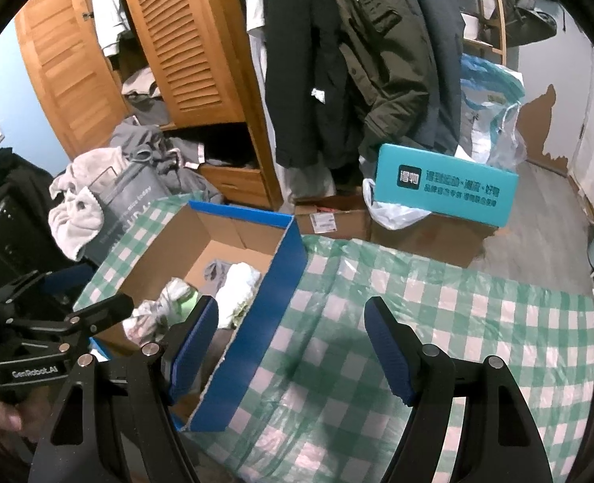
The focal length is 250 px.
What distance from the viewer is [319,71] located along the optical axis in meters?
0.491

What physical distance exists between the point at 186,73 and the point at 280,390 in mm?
921

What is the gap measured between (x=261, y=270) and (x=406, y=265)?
0.805 ft

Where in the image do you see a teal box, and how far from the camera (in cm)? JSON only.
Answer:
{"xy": [446, 183], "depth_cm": 45.2}

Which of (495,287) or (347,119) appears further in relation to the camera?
(347,119)

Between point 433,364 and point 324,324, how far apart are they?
273 millimetres

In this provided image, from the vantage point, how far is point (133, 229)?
569 millimetres

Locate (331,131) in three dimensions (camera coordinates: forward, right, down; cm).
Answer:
(56.3, 8.7, -27.4)

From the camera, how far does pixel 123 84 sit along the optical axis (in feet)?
2.675

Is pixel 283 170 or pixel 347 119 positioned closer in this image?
pixel 347 119

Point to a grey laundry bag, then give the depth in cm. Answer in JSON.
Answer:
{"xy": [131, 203], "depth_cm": 59.7}

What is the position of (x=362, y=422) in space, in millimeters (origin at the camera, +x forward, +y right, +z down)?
(245, 85, 232)

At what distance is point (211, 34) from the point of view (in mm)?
489

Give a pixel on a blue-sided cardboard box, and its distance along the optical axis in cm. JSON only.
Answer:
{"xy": [262, 339], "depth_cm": 30.8}

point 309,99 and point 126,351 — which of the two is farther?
point 309,99

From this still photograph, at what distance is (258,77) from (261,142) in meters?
0.260

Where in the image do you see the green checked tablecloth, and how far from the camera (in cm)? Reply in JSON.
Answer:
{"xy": [442, 319], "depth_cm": 31.0}

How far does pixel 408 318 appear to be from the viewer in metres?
0.324

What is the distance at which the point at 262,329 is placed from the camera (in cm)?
30.0

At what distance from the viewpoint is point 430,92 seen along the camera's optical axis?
0.358m

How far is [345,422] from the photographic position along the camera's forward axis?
9.75 inches
